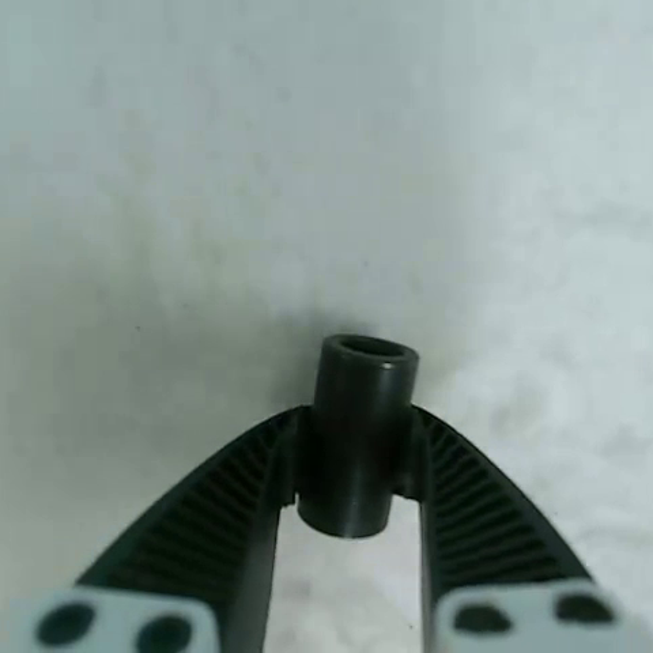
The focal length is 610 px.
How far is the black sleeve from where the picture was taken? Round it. around 5 inches
